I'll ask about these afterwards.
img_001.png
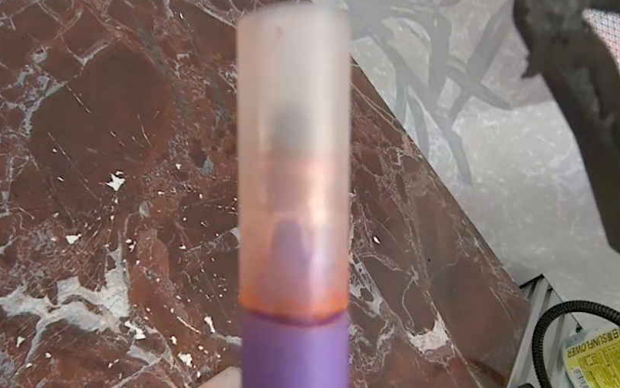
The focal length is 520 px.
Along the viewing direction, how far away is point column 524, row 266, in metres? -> 0.699 meters
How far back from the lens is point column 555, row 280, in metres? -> 0.685 meters
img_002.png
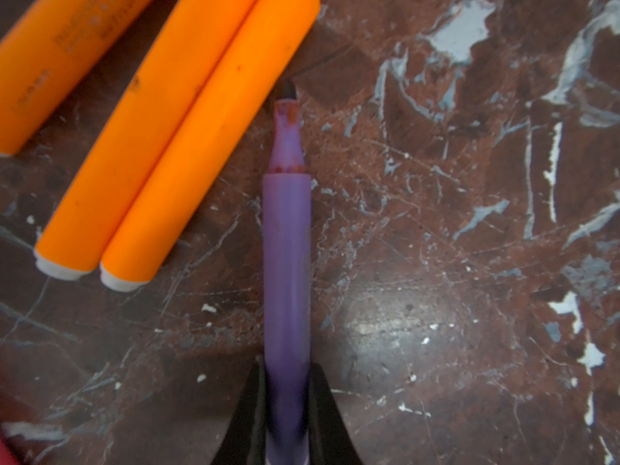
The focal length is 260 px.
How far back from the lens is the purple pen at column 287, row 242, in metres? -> 0.076 meters
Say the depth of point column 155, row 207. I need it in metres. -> 0.070 meters
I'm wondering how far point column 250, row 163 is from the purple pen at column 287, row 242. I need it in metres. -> 0.029 meters
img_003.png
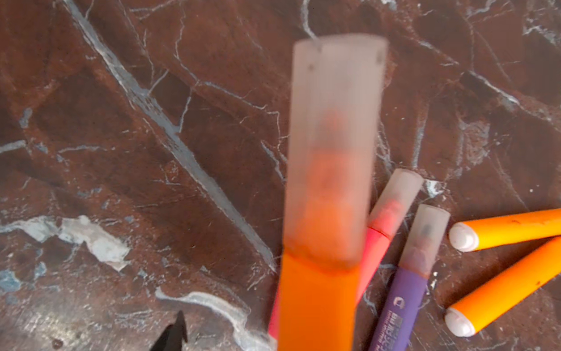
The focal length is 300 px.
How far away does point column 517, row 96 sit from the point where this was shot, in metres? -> 0.213 meters
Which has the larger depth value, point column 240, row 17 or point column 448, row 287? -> point column 448, row 287
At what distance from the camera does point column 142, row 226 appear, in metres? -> 0.133 meters
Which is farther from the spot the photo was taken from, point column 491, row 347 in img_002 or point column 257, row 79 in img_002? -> point column 491, row 347 in img_002
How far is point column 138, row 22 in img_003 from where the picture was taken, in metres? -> 0.133 meters
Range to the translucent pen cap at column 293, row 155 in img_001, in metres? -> 0.064 meters
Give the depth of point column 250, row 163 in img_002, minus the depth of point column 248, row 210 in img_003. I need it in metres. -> -0.065 meters
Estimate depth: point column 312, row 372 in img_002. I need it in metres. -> 0.086 meters
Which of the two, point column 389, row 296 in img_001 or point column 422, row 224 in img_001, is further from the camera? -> point column 422, row 224 in img_001
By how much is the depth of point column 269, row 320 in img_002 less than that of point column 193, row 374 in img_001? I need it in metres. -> 0.200 meters
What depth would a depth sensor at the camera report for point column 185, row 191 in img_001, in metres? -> 0.352 meters
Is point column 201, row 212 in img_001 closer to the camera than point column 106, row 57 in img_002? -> no
